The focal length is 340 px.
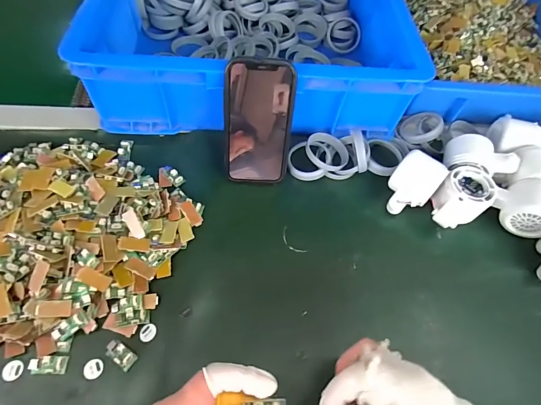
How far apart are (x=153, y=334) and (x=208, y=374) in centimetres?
12.5

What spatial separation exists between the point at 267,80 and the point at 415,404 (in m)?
0.319

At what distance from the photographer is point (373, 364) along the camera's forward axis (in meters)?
0.236

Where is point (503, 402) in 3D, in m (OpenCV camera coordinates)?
(0.240, 0.207, 0.353)

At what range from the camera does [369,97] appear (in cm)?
45.5

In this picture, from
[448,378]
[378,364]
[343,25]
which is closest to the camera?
[378,364]

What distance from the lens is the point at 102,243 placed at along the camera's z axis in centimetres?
36.2

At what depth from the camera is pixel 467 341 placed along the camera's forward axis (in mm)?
383

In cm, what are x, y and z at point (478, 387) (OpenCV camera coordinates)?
(22.1, 19.6, 36.2)

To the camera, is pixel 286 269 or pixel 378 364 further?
pixel 286 269

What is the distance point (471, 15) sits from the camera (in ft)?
2.061

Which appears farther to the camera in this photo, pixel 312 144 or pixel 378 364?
pixel 312 144

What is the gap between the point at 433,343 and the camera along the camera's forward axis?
0.383m

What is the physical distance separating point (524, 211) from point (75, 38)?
0.555 meters

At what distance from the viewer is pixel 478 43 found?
59.8cm

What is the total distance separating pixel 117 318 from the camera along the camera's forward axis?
342 millimetres

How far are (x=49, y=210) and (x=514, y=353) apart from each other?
1.733ft

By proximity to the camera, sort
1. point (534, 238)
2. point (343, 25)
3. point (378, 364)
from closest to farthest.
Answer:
point (378, 364) < point (534, 238) < point (343, 25)

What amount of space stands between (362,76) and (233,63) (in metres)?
0.151

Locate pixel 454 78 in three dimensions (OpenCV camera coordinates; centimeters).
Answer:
(27.7, -18.7, 51.7)

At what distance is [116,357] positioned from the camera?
0.325 metres

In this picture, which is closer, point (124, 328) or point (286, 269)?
point (124, 328)

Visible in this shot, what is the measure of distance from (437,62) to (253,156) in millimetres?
373
